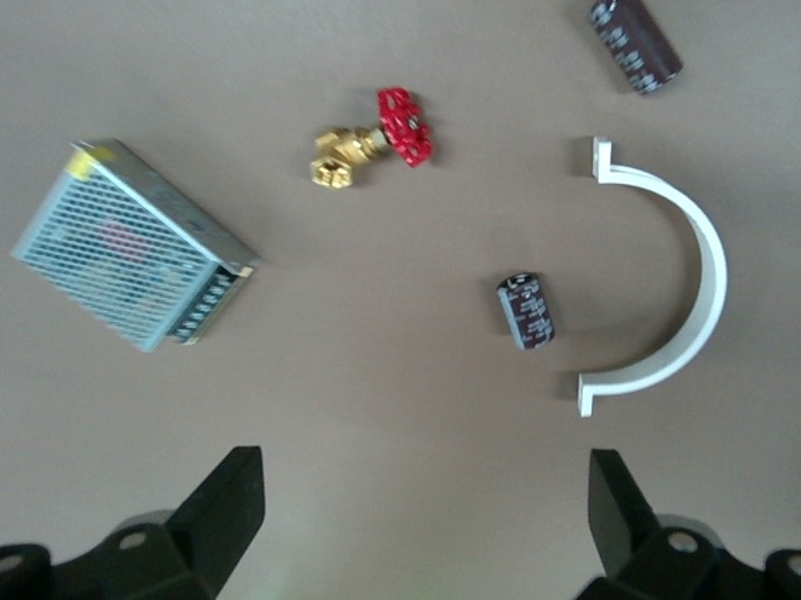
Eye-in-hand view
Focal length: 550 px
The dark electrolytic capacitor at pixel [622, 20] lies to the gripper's right.
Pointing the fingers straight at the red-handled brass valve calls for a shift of 2.5 inches to the left and 4.8 inches up.
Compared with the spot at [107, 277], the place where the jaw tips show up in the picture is lower.
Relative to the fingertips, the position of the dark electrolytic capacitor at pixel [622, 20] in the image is higher.
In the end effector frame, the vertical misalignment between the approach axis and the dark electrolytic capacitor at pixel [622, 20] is 7.6 inches up.
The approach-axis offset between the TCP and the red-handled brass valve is 7.7 inches.
